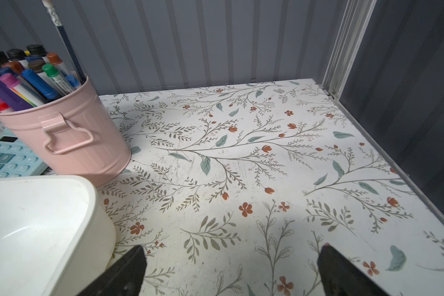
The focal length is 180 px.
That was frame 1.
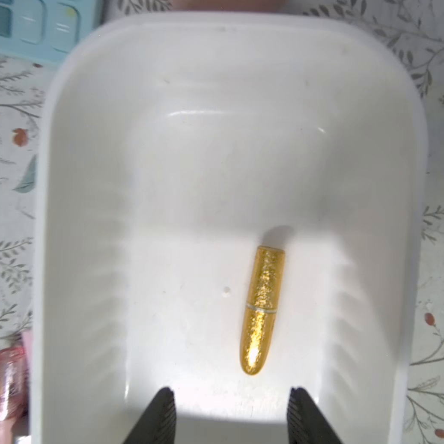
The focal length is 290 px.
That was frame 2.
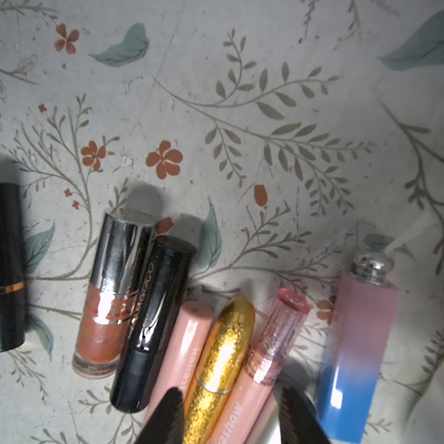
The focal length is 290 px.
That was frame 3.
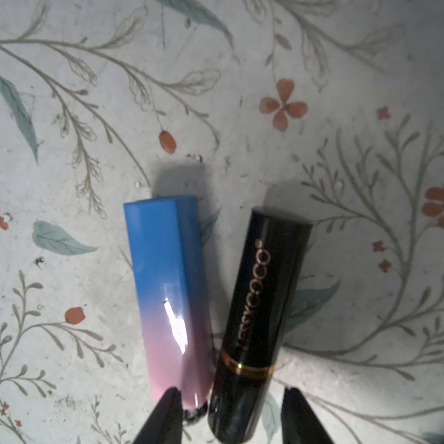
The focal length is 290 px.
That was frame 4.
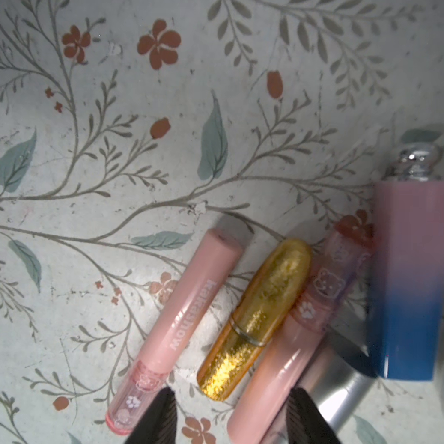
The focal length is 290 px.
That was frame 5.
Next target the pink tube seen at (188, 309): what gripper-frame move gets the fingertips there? 0.021 m to the left, 0.008 m up, 0.036 m forward
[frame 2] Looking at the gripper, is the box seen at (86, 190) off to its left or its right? left
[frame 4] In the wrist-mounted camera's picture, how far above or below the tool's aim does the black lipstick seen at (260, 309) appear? 0.031 m up
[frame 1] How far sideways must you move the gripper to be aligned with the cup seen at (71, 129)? 0.179 m to the left
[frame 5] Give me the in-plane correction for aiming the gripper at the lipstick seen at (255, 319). 0.007 m to the right, 0.008 m up
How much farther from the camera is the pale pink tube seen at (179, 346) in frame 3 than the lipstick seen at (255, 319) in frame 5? 0.021 m
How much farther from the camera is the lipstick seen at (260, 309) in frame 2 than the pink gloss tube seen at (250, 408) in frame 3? 0.034 m
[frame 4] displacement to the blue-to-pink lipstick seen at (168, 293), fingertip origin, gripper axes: 0.022 m to the left, 0.033 m up, 0.013 m forward
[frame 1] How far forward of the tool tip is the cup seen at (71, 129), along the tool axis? ~0.119 m
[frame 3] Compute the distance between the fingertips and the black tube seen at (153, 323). ~0.058 m
